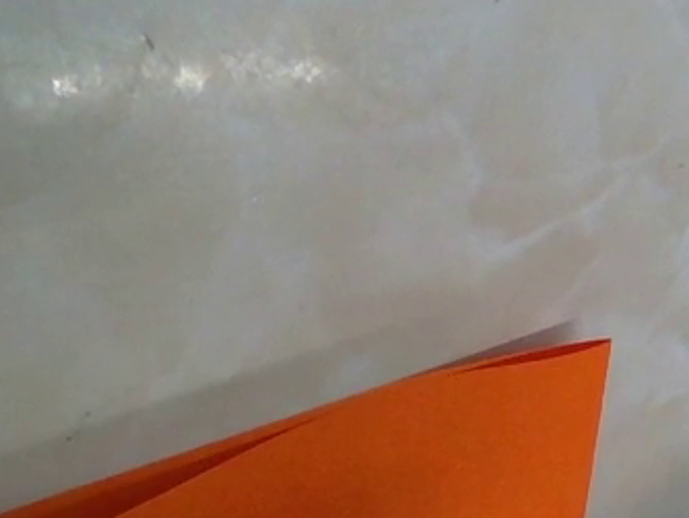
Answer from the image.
- Compute the depth of pixel (159,162) in camera coordinates.
- 6.5 cm
- Is pixel (271,327) located more distant from the camera compared to pixel (671,5)?
- no
- Work out how far pixel (248,316) is from the camera's viewpoint.
- 7.3 cm
- For this image, determine the depth of pixel (388,457).
- 8.6 cm
- What's the range from the camera to pixel (626,172)?
- 9.9 cm
